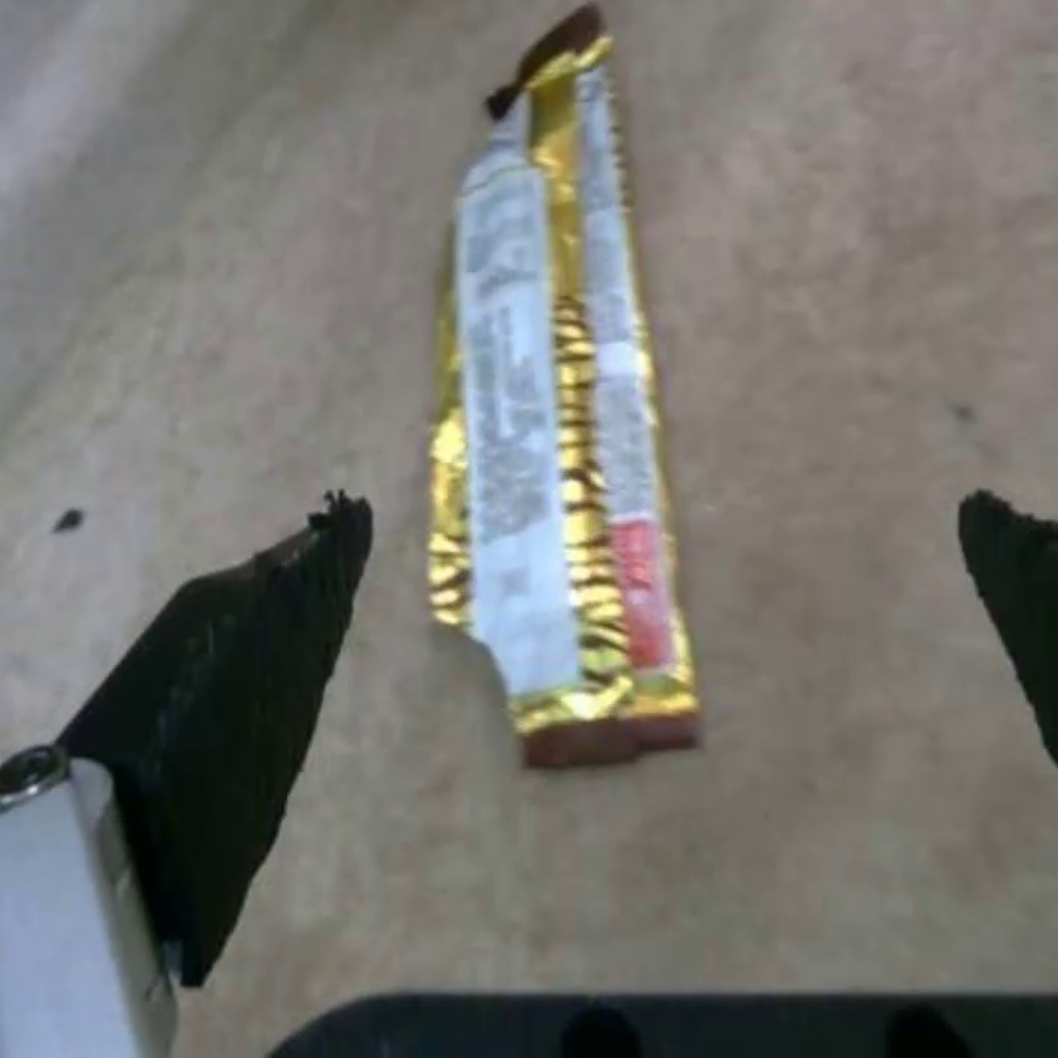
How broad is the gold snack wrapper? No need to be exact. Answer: 7 centimeters.
